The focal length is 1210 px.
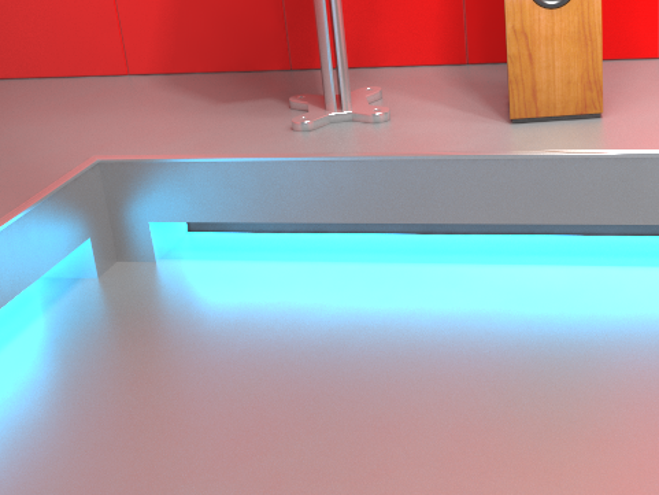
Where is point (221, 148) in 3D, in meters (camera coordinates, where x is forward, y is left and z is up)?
(2.76, 0.24, 0.22)

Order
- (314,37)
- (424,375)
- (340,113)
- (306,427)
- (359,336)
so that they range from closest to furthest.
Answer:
1. (306,427)
2. (424,375)
3. (359,336)
4. (340,113)
5. (314,37)

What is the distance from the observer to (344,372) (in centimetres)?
222

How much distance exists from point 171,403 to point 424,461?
20.3 inches

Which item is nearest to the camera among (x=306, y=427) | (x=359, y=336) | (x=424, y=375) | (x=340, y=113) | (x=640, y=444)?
(x=640, y=444)

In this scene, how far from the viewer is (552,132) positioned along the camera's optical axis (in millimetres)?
2617

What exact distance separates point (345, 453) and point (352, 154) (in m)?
0.85

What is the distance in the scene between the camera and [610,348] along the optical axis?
2.19 meters

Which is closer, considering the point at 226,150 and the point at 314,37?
the point at 226,150

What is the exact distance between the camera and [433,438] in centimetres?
197

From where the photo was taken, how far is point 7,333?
2548 millimetres

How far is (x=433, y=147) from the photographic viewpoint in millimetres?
2605

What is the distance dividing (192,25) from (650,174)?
1.53 metres

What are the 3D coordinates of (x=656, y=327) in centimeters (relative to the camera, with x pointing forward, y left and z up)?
(225, -61, -15)

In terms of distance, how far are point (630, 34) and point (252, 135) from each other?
102cm

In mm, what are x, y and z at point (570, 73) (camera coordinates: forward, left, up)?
(2645, -524, 377)

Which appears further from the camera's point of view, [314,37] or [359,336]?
[314,37]

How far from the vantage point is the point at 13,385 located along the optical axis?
2.31 meters

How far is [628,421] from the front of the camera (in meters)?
1.95

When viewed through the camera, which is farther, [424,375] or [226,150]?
[226,150]

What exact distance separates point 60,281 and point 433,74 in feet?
3.65

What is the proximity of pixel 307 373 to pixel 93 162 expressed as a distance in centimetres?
84

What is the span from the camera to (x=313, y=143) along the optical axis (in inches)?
107
